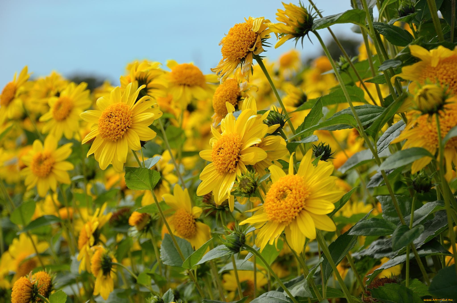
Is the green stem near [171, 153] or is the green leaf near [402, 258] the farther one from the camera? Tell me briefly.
The green stem is further.
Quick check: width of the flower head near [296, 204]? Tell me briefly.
Probably around 2.8 inches.
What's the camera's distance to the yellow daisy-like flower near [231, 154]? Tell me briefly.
About 15.4 inches.
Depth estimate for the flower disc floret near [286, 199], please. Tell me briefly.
It's about 13.8 inches away.
